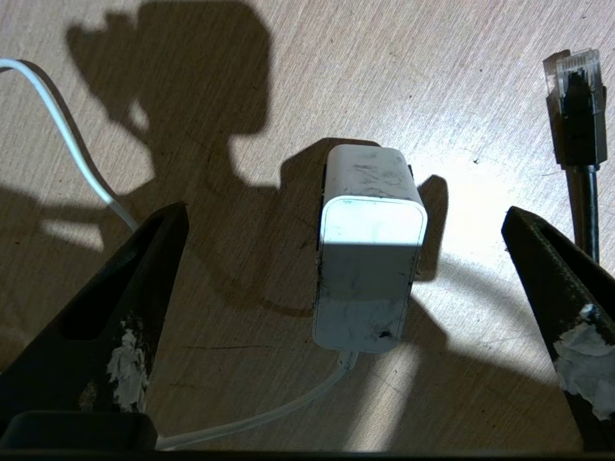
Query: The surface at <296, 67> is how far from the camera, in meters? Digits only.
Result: 0.158
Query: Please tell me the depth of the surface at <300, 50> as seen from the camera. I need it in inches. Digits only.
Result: 6.2
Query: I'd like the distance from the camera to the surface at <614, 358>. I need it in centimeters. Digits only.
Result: 7.4
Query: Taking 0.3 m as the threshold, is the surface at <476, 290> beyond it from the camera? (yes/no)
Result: No.
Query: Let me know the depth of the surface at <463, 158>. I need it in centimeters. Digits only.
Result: 16.4
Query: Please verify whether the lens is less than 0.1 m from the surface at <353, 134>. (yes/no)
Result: No.
